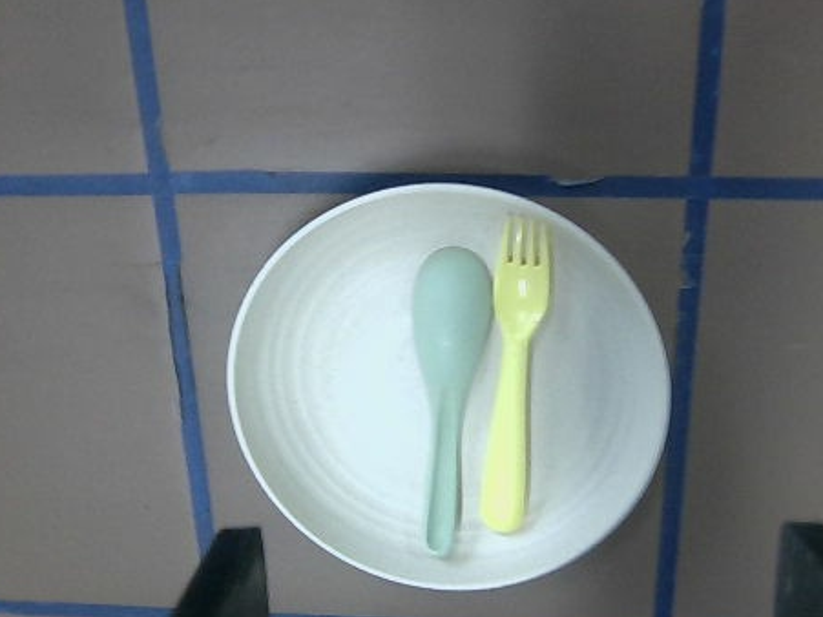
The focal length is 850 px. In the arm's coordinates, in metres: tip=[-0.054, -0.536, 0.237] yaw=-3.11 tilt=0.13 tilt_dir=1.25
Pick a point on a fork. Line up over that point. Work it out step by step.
Fork: pixel (526, 249)
Spot straight below the gripper: (519, 254)
Gap right in the image ≈ 0.003 m
Gap up in the image ≈ 0.003 m
Image right, in the arm's axes = (cos(yaw), sin(yaw)) = (cos(-3.11), sin(-3.11)) = (-1.000, -0.032)
Image up, in the arm's axes = (-sin(yaw), cos(yaw)) = (0.032, -1.000)
Move = gap right × image right + gap up × image up = 0.003 × (-1.000, -0.032) + 0.003 × (0.032, -1.000) = (-0.003, -0.003) m
Goal = tip + move = (-0.054, -0.536) + (-0.003, -0.003) = (-0.057, -0.539) m
Distance to move = √((-0.003)² + (-0.003)²) = 0.004 m
Lined up already (within 0.02 m)? 0.004 < 0.02, so yes
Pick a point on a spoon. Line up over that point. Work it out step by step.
Spoon: pixel (453, 285)
Spot straight below the gripper: (519, 254)
Gap right in the image ≈ -0.029 m
Gap up in the image ≈ -0.014 m
Image right, in the arm's axes = (cos(yaw), sin(yaw)) = (cos(-3.11), sin(-3.11)) = (-1.000, -0.032)
Image up, in the arm's axes = (-sin(yaw), cos(yaw)) = (0.032, -1.000)
Move = gap right × image right + gap up × image up = -0.029 × (-1.000, -0.032) + (-0.014) × (0.032, -1.000) = (0.029, 0.015) m
Goal = tip + move = (-0.054, -0.536) + (0.029, 0.015) = (-0.025, -0.521) m
Distance to move = √(0.029² + 0.015²) = 0.033 m
Lined up already (within 0.02 m)? 0.033 ≥ 0.02, so no
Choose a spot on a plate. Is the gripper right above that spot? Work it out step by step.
Plate: pixel (327, 402)
Spot straight below the gripper: (519, 254)
Gap right in the image ≈ -0.093 m
Gap up in the image ≈ -0.076 m
Image right, in the arm's axes = (cos(yaw), sin(yaw)) = (cos(-3.11), sin(-3.11)) = (-1.000, -0.032)
Image up, in the arm's axes = (-sin(yaw), cos(yaw)) = (0.032, -1.000)
Move = gap right × image right + gap up × image up = -0.093 × (-1.000, -0.032) + (-0.076) × (0.032, -1.000) = (0.091, 0.079) m
Goal = tip + move = (-0.054, -0.536) + (0.091, 0.079) = (0.037, -0.457) m
Distance to move = √(0.091² + 0.079²) = 0.121 m
Lined up (within 0.02 m)? 0.121 ≥ 0.02, so no
